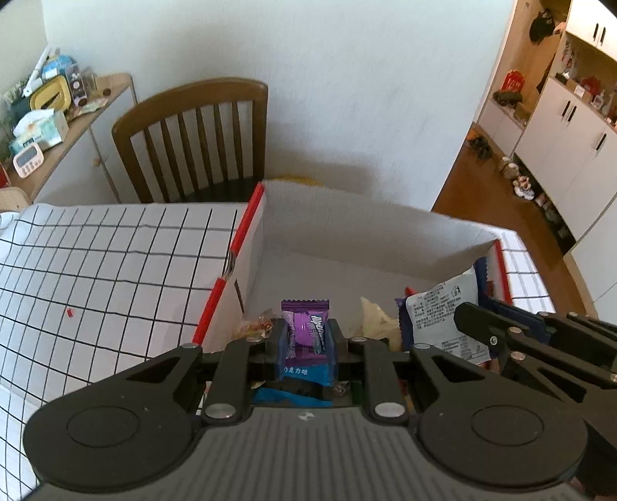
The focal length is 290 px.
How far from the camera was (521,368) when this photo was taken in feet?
0.256

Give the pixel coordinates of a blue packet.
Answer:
(305,372)

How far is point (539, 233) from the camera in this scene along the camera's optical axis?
5.146ft

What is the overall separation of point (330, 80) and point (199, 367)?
0.959m

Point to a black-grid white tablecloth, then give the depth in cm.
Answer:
(96,262), 33.4 cm

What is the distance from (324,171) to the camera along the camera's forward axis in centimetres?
113.6

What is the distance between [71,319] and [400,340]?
39.6 centimetres

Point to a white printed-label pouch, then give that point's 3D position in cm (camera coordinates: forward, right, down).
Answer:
(444,312), at (17.6, 9.3, 3.8)

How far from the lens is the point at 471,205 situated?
5.399ft

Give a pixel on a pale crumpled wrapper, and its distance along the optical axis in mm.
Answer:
[376, 318], 274 mm

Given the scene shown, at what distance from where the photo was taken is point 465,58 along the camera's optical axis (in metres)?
0.703

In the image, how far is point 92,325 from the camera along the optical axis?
0.282 metres

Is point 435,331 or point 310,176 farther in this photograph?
point 310,176

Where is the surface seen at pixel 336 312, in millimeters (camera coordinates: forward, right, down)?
(326, 35, 64)

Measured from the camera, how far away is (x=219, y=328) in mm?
231

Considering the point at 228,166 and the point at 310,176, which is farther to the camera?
the point at 310,176

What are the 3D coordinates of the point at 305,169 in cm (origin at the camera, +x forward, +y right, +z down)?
(112.7, 0.2, -35.0)

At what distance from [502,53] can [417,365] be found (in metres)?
2.977

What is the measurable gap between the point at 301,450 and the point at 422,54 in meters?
1.043

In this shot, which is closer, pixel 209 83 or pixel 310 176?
pixel 209 83

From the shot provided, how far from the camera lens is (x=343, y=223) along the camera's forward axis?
314 mm

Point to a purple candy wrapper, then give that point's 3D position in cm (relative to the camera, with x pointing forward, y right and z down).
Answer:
[305, 328], at (15.1, 0.0, 3.8)
